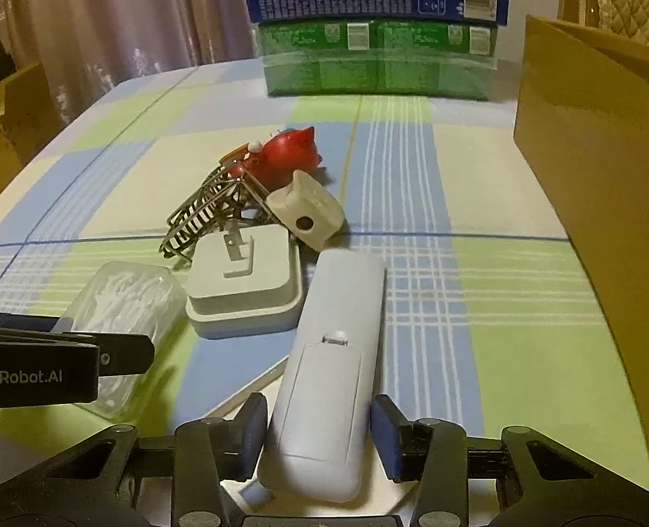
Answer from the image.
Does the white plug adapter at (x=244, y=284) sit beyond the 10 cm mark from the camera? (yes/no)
yes
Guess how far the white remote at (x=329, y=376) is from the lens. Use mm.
Roughly 146 mm from the viewpoint.
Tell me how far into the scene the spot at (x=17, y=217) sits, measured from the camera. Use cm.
The spot at (x=17, y=217) sits about 34.5 cm away.
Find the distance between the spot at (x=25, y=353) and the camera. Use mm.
Approximately 96 mm.
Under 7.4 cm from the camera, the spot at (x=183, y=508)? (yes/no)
yes
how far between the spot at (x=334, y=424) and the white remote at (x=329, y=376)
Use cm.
I'd say 2.0 cm.
